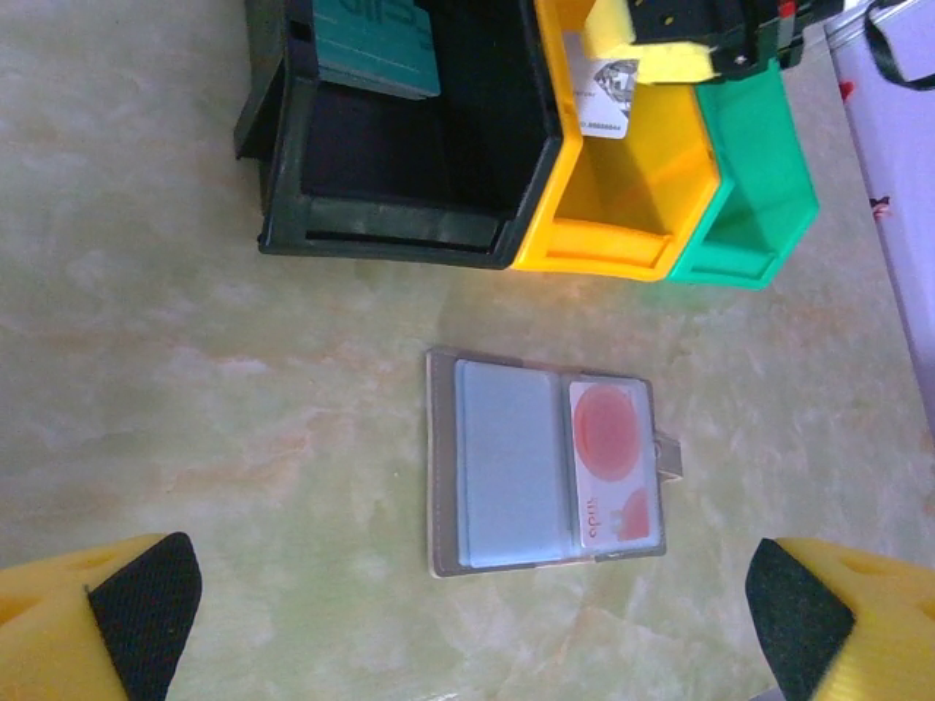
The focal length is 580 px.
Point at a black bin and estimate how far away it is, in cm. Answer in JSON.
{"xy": [395, 234], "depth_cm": 24.0}
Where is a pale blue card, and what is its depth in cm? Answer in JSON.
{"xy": [507, 465], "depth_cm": 27.5}
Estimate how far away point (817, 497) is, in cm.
44.9
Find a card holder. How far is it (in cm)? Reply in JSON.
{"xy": [439, 468], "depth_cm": 26.2}
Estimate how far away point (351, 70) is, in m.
0.277
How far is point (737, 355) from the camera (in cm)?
43.2
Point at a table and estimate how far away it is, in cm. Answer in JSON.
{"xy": [219, 438], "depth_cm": 21.6}
